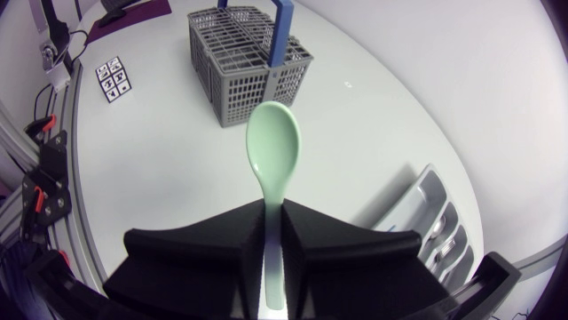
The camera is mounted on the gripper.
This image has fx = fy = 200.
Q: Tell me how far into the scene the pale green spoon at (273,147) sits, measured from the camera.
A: 0.088 metres
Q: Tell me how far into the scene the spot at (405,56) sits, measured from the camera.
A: 0.523 metres
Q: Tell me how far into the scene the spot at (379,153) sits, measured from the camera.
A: 0.379 metres
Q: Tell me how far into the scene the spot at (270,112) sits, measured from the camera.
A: 0.086 metres
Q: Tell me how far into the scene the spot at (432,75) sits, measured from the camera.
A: 0.469 metres
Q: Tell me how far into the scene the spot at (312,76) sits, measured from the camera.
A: 0.451 metres
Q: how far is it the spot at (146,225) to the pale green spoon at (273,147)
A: 0.252 metres
